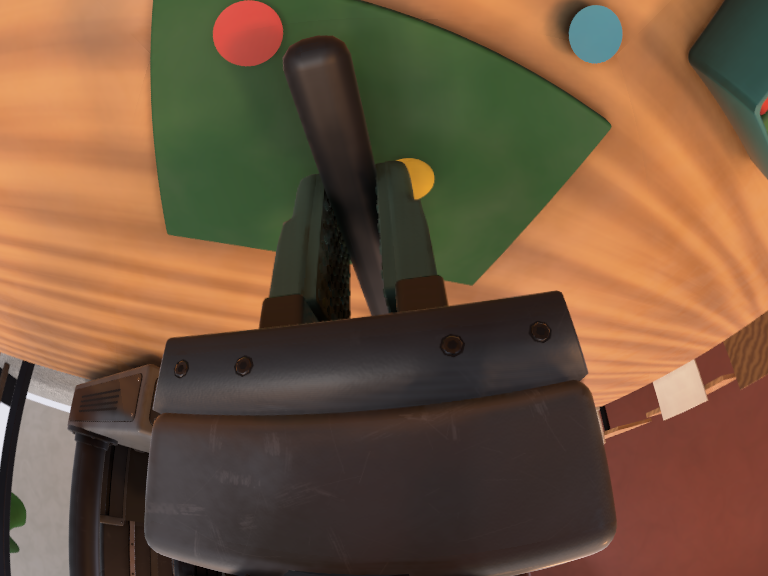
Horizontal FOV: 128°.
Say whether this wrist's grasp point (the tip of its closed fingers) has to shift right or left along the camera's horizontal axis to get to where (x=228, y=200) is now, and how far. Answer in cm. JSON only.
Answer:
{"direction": "left", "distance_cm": 6.9}

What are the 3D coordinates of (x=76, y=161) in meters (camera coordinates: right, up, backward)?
(-0.166, 0.068, -0.124)

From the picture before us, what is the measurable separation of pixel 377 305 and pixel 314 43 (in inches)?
4.57

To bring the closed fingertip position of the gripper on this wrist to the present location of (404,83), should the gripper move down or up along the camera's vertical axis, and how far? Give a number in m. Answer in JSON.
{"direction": "up", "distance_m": 0.046}

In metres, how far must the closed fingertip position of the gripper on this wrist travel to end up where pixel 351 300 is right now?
0.133

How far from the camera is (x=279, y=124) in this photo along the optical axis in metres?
0.125

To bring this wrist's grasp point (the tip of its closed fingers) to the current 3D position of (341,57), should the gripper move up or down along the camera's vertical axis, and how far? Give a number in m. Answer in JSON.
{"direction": "up", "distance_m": 0.025}

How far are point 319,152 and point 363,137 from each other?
1.3 cm

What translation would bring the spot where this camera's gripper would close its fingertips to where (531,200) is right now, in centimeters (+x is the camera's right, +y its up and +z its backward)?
(8.7, 1.5, -3.9)

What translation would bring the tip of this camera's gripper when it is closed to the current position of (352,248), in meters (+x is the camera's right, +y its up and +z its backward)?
(-0.003, -0.016, 0.000)

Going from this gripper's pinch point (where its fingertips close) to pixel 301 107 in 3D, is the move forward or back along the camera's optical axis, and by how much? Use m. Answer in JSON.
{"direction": "back", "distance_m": 0.048}

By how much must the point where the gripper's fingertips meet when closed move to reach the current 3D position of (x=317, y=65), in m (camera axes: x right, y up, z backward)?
(-0.007, 0.022, 0.058)

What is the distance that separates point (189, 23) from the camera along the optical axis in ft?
0.270

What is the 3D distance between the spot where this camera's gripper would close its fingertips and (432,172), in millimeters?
44

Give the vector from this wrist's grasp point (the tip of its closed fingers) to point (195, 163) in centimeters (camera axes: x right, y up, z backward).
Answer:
(-7.8, 2.6, -0.7)

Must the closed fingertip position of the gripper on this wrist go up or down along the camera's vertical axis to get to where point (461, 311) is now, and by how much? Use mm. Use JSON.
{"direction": "down", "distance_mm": 36}

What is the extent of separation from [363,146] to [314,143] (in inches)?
0.55

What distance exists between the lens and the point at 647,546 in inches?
102.11

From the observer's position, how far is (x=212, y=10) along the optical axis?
0.081 m

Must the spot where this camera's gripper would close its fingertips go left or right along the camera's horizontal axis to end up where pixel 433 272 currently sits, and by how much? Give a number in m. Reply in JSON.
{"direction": "right", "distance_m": 0.020}
